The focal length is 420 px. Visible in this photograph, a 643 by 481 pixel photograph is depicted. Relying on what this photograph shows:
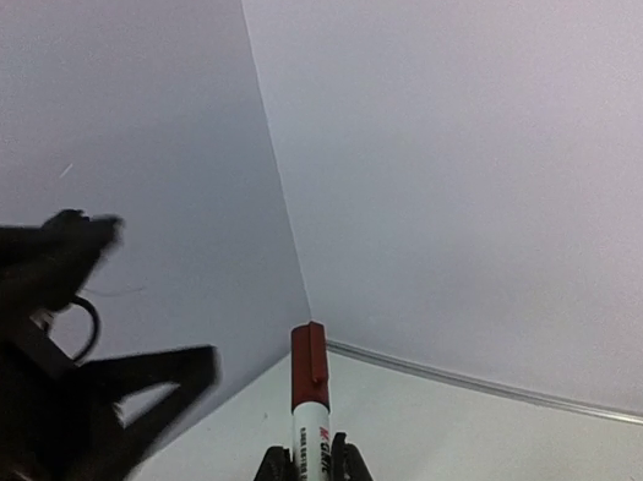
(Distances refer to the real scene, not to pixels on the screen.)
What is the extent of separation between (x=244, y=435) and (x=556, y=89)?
651 mm

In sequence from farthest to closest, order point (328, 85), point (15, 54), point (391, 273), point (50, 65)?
point (391, 273) → point (328, 85) → point (50, 65) → point (15, 54)

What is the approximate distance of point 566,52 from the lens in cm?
40.6

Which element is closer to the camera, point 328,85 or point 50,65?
point 50,65

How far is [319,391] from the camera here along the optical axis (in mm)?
109

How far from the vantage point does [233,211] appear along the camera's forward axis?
0.718 meters

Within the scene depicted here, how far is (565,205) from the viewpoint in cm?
47.4

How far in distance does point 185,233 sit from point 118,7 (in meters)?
0.373

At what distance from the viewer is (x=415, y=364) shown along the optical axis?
27.85 inches

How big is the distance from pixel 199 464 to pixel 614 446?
588 mm

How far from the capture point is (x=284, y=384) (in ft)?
2.335

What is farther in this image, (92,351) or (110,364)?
(92,351)

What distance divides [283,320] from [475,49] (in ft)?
1.970

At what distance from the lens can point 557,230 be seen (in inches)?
19.35

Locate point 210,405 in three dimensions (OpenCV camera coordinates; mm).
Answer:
(-192, 286, 675)

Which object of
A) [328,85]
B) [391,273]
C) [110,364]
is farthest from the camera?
[391,273]

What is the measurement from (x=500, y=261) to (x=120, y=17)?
2.160 feet

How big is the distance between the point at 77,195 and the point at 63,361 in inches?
17.30

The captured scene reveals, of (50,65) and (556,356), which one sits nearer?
(50,65)

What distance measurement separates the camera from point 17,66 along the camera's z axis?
16.58 inches

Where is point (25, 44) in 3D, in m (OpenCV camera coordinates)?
(-0.389, -0.264, 0.422)

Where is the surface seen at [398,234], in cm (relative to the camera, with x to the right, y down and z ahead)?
(12.3, -1.0, 66.6)

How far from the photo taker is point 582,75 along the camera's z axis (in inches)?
15.90
